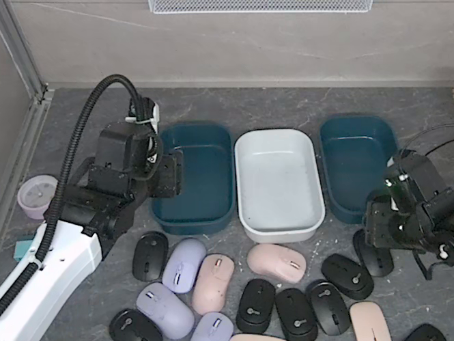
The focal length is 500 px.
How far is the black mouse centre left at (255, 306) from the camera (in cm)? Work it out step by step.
Edge pixels: (249, 333), (261, 278)
Physical size ~ 9.5 cm
Size in pixels = sqrt((261 - 249)**2 + (333 - 278)**2) = 56 px
Distance from the camera = focal length * physical size / size in pixels = 500 * 9.5 / 56 = 84.8 cm
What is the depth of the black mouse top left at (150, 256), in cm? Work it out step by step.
Edge pixels: (150, 230), (150, 281)
Physical size ~ 9.3 cm
Size in pixels = 281 - 230 = 51 px
Distance from the camera = focal length * physical size / size in pixels = 500 * 9.3 / 51 = 91.2 cm
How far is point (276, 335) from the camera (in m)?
0.851
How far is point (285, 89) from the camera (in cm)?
123.9
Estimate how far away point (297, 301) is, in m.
0.878
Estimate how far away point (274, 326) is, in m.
0.864
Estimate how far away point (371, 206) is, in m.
0.752
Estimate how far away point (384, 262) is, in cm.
92.6
